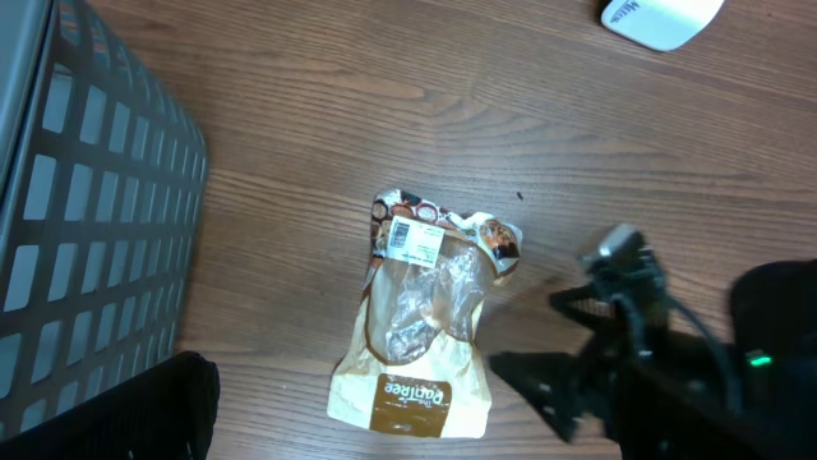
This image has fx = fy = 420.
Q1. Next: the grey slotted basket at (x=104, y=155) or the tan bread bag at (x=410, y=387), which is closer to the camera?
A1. The grey slotted basket

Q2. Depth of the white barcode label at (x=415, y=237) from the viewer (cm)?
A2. 38.1 cm

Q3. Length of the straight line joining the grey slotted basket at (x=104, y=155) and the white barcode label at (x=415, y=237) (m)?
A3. 0.240 m

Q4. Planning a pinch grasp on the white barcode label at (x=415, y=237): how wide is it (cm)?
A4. 4.7 cm

